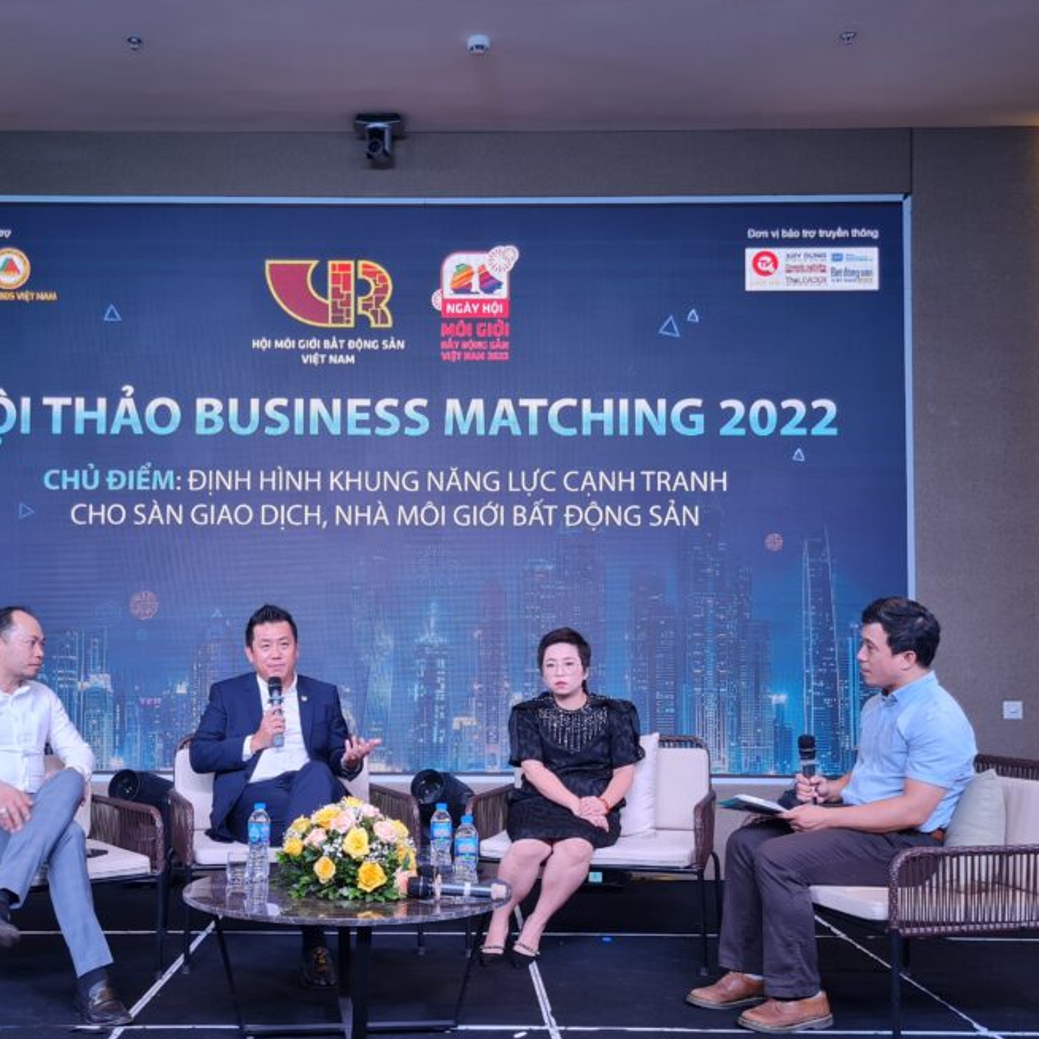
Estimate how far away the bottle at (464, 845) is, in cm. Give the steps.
Edges: (468, 808), (468, 881)
Physical span across the view ≈ 19.1 cm
Apparent span = 881 - 808 = 73 px
Focal length ≈ 1220 px
Distance from the camera = focal length × physical span / apparent span = 1220 × 19.1 / 73 = 319.2 cm
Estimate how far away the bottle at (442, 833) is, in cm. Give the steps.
Edges: (441, 802), (440, 872)
Physical span across the view ≈ 20.2 cm
Apparent span = √((441 - 440)² + (872 - 802)²) = 70 px
Distance from the camera = focal length × physical span / apparent span = 1220 × 20.2 / 70 = 352.1 cm
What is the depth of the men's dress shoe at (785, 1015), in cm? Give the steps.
Edges: (738, 1021), (831, 1010)
Physical span across the view ≈ 26.6 cm
Apparent span = √((831 - 738)² + (1021 - 1010)²) = 94 px
Distance from the camera = focal length × physical span / apparent span = 1220 × 26.6 / 94 = 345.2 cm
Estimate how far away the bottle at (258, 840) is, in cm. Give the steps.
Edges: (260, 801), (257, 886)
Physical span across the view ≈ 24.3 cm
Apparent span = √((260 - 257)² + (886 - 801)²) = 85 px
Distance from the camera = focal length × physical span / apparent span = 1220 × 24.3 / 85 = 348.8 cm
